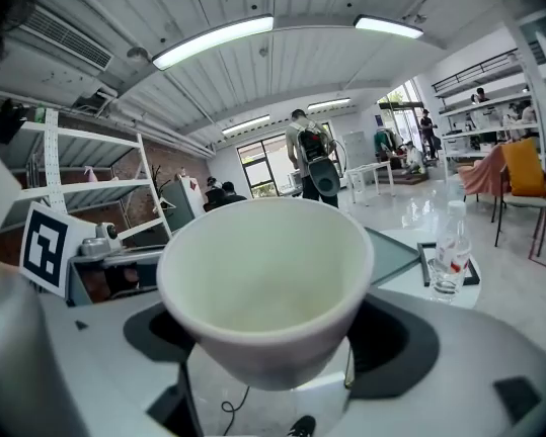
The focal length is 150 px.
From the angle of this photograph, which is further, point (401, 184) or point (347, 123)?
point (347, 123)

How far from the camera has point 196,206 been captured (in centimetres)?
231.6

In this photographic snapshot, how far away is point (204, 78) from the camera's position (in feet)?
5.61

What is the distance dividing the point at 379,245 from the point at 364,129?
18.958 feet

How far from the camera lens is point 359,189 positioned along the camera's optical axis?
164.70 inches

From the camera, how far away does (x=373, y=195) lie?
3341 millimetres

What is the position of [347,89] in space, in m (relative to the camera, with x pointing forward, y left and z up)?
(2.819, -1.853, 3.107)

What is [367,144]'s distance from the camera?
452.9 centimetres

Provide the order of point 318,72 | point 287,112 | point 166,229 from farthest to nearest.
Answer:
point 287,112 → point 318,72 → point 166,229

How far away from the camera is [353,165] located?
4573 millimetres

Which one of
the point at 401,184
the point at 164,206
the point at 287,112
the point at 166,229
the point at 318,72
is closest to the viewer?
the point at 166,229

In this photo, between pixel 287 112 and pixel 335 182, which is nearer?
pixel 335 182

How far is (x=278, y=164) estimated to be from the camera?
4547mm

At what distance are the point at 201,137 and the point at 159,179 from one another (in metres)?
2.09

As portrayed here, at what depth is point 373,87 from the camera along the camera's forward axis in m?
2.77

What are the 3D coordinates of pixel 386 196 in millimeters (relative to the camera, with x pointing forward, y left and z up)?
(2968, -2527, 459)

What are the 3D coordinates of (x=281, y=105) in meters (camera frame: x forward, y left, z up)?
(3.470, -0.232, 2.976)

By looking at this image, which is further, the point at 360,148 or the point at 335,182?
the point at 360,148

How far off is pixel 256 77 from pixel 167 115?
73.28 inches

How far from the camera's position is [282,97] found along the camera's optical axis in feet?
9.33

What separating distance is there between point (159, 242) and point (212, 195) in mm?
889

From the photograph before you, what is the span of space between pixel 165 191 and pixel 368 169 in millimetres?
3680

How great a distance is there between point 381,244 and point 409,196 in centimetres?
308.8
